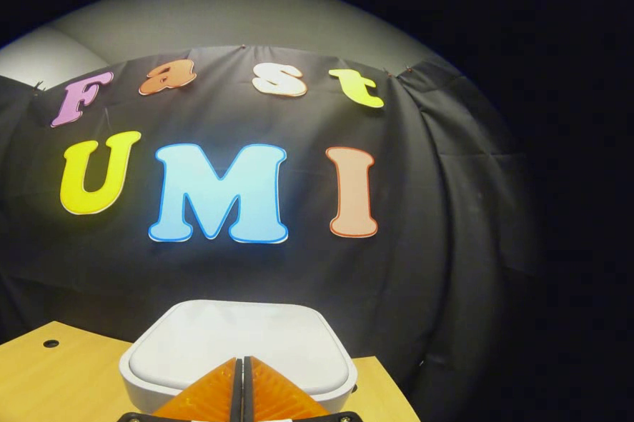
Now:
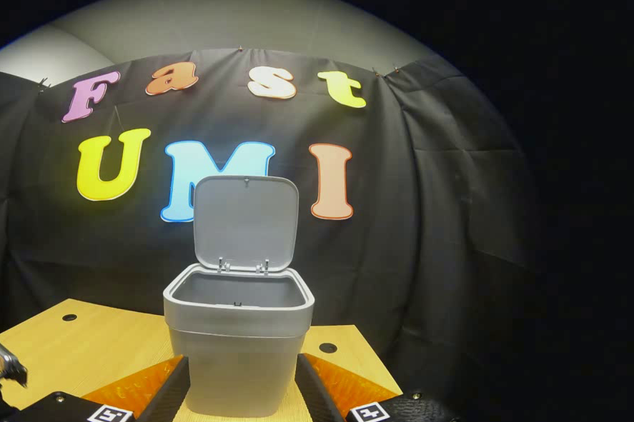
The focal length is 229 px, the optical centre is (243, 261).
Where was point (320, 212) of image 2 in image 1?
[340, 229]
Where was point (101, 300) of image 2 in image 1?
[87, 326]
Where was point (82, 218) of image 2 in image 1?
[66, 233]
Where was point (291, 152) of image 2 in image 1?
[305, 156]
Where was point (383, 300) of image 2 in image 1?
[407, 327]
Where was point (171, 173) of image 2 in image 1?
[163, 181]
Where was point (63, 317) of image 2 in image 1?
[45, 343]
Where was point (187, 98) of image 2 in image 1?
[184, 97]
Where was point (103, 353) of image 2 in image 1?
[82, 392]
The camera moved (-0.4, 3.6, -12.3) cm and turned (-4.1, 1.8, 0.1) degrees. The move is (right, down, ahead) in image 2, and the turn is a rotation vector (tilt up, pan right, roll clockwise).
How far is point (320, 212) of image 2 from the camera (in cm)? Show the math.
In image 1: (340, 229)
Lens distortion: too large to triangulate
Estimated depth ~ 70.7 cm
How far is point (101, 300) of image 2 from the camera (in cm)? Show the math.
In image 1: (87, 326)
Lens distortion: too large to triangulate
Estimated depth ~ 72.1 cm
